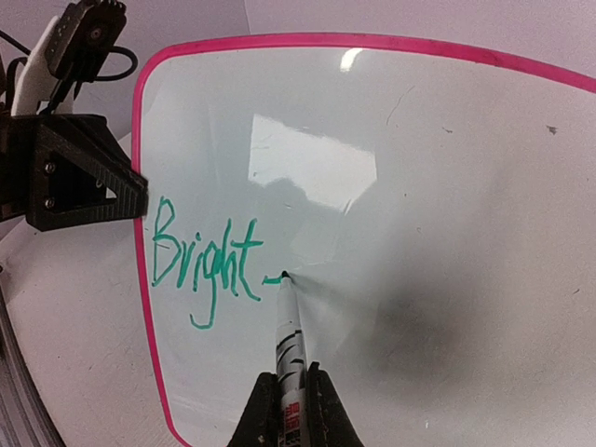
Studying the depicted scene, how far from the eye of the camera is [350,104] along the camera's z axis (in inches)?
4.31

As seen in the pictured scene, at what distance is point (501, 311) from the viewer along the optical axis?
10.8 centimetres

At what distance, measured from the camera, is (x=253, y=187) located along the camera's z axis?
0.131m

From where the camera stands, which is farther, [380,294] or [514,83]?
[380,294]

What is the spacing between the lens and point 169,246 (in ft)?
0.506

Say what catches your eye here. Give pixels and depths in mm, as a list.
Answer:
- whiteboard (447,186): 105 mm
- marker (289,345): 101 mm

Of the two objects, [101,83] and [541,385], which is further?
[101,83]

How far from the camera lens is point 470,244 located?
0.352 feet

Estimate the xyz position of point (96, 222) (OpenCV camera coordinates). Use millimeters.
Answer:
(-105, -1, 152)

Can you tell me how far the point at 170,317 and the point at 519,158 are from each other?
0.603 feet

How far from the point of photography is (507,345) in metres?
0.110

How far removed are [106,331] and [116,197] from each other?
24.2 centimetres

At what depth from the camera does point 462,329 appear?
11.6 cm

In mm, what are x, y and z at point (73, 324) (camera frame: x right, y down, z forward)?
(-266, 122, 318)

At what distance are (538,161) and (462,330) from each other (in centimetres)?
7.4

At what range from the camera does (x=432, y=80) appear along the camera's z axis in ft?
0.319

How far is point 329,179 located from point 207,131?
5.7 cm
